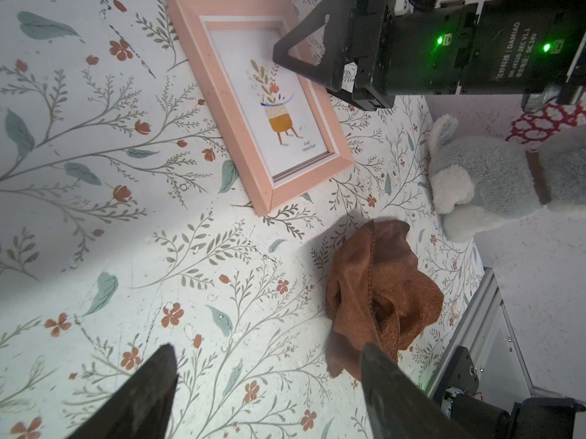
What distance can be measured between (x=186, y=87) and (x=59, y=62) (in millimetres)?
80

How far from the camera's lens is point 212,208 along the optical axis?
201 mm

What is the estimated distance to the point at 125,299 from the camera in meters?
0.160

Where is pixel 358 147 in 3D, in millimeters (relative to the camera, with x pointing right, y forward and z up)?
(86, 337, 91)

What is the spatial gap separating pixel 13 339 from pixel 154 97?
168 mm

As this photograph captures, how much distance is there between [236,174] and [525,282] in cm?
63.2

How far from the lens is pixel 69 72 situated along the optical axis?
0.502 ft

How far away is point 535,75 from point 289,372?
278 millimetres

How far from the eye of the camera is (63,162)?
147 mm

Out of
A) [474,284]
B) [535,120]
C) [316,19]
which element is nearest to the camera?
[316,19]

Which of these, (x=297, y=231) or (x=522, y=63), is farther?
(x=297, y=231)

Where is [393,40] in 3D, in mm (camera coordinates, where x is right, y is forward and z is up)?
(77, 196, 130)

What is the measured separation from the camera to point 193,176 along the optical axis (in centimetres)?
19.3

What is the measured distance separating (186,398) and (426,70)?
0.290 m

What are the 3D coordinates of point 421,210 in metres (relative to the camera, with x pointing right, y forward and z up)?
(0.207, 0.417, 0.014)

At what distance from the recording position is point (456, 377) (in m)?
0.397

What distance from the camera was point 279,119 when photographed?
0.826 feet

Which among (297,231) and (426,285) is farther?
(426,285)

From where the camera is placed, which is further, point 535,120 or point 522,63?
point 535,120

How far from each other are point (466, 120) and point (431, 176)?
0.485ft

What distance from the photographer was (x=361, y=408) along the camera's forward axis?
0.289 metres

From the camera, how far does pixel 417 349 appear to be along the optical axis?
14.54 inches

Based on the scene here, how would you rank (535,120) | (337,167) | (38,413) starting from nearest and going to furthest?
(38,413)
(337,167)
(535,120)
